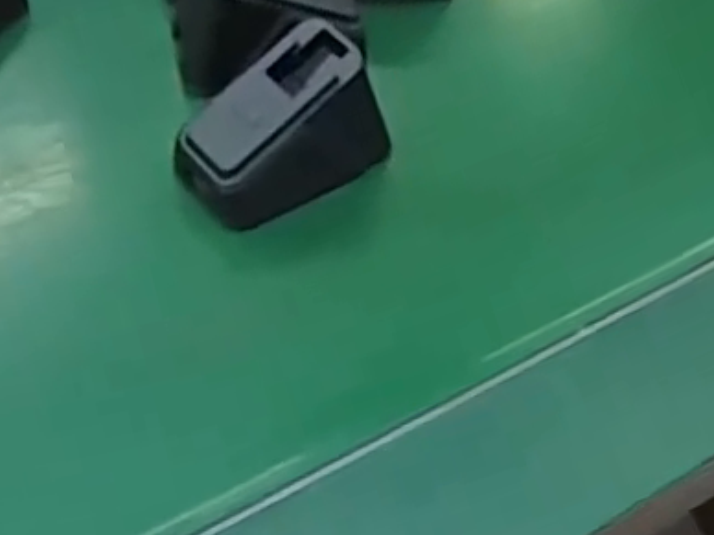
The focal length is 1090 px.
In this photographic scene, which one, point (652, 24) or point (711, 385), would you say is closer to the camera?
point (711, 385)

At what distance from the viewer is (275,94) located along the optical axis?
352mm

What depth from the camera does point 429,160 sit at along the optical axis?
52.51 inches

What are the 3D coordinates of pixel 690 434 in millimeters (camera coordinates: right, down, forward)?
(110, 55, 361)

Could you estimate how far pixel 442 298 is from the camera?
3.777 feet

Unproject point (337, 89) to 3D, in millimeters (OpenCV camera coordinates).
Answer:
(-6, -57, 349)

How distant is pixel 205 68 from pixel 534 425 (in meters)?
0.169

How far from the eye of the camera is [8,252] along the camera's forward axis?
351 millimetres

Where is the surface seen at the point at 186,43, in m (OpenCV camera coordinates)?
(-0.062, -0.081, 0.394)

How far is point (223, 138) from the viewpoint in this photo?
1.144 ft

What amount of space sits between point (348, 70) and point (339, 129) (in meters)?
0.019

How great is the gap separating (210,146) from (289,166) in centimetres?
2.6

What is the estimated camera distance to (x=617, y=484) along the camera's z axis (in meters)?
0.356

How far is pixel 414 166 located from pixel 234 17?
3.178 ft

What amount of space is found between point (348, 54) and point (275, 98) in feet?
0.092

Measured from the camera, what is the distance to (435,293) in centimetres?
115.8

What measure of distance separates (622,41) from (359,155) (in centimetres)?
92.5

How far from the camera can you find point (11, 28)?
418 mm

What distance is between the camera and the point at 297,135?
13.57 inches

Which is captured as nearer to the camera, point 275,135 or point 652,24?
point 275,135
